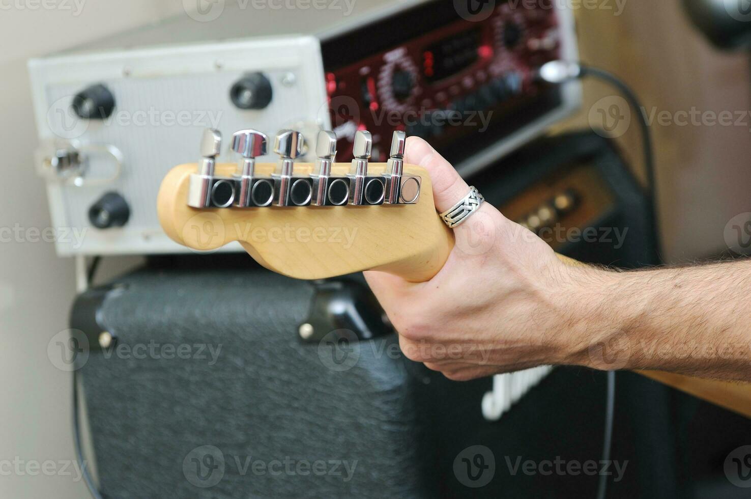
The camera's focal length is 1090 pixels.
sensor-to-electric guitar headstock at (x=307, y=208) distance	53.0 centimeters
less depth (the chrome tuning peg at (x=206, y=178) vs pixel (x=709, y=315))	the chrome tuning peg at (x=206, y=178)
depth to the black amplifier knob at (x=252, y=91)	67.6 centimeters
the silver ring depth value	61.5 centimeters
